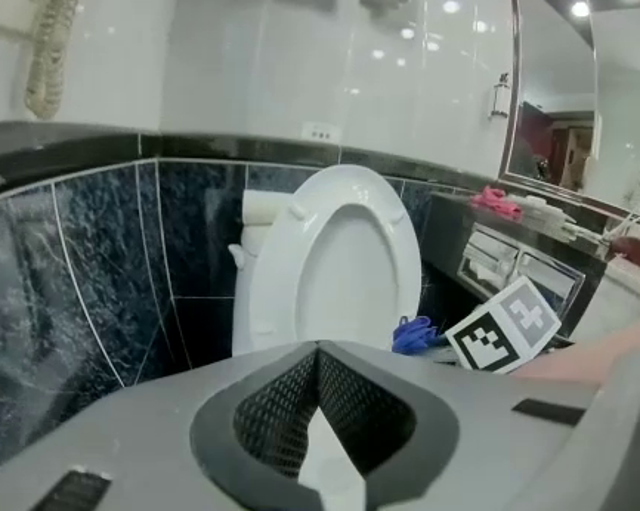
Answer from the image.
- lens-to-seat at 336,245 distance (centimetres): 42.5
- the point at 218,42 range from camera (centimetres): 34.9
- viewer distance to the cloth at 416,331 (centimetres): 31.6
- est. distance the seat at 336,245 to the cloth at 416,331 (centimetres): 20.5
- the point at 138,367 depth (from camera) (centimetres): 36.9
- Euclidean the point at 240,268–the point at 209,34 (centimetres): 55.5
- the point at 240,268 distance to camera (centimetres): 47.7
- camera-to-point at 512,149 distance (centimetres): 66.9
